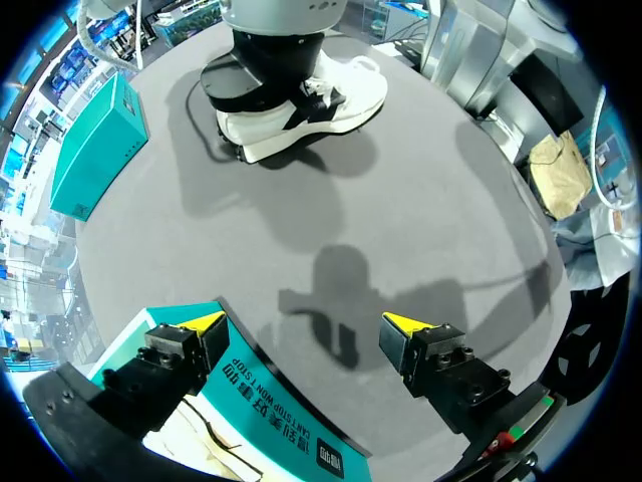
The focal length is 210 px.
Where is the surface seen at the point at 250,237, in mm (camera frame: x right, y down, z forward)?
(-89, -4, 286)

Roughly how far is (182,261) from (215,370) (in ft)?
0.624

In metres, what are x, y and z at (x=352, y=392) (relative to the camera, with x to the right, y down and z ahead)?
(0.053, 0.212, 0.239)

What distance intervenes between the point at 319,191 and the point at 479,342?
36.2 centimetres

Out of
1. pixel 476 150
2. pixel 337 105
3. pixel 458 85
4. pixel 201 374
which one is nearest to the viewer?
pixel 201 374

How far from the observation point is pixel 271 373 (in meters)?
0.244

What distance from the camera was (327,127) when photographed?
0.963 ft

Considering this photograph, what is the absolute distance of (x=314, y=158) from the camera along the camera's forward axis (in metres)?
0.307

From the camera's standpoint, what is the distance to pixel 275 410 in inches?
6.99

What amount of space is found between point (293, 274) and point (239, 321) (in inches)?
4.00

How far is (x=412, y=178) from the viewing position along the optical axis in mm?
295

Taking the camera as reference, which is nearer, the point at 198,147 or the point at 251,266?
the point at 251,266

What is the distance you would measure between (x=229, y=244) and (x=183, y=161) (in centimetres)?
19.8

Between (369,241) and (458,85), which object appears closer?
(369,241)

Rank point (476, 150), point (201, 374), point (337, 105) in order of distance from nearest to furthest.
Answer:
point (201, 374) → point (337, 105) → point (476, 150)

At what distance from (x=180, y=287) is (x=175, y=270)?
0.094ft

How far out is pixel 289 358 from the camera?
25.2 centimetres

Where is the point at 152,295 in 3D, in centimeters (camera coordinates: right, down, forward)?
(-27.2, 9.3, 27.3)

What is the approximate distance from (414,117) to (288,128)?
243 millimetres

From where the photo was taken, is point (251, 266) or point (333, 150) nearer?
point (251, 266)

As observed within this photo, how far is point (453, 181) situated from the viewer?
0.292 metres

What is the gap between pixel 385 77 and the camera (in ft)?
1.129

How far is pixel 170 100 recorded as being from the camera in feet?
1.196
